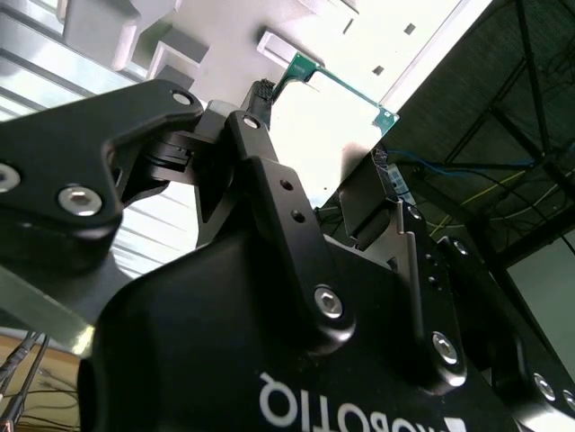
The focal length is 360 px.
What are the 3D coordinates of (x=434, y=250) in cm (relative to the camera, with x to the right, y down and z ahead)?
(4.5, 1.1, 10.8)

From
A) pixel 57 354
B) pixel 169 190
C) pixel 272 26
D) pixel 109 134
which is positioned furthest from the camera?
pixel 57 354

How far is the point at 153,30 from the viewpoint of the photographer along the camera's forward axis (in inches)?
11.45

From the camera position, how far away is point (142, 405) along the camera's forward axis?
0.162 feet

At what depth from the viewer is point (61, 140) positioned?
0.234 ft

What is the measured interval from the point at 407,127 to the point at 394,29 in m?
0.994

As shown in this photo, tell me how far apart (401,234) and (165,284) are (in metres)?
0.077

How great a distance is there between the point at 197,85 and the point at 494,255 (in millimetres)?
1355

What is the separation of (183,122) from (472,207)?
1.578 meters

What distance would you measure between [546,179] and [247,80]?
4.904 ft

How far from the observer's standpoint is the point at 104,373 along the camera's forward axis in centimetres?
5.2

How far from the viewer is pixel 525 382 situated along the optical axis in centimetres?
8.7

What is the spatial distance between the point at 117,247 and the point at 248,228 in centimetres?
45.2

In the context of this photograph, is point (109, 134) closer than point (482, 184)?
Yes

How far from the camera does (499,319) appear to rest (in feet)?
0.330

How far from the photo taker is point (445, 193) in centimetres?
142.1

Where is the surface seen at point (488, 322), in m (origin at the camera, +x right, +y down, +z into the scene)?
(0.059, 0.031, 0.103)

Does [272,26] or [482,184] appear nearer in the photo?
[272,26]

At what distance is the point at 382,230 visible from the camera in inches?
5.25

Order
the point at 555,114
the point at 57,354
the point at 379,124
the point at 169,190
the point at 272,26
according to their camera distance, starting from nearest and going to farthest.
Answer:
the point at 379,124
the point at 272,26
the point at 169,190
the point at 57,354
the point at 555,114

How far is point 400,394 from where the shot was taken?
7.1 centimetres

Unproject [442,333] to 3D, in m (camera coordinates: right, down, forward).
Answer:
(0.036, 0.027, 0.080)

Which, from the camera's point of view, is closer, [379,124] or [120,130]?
[120,130]
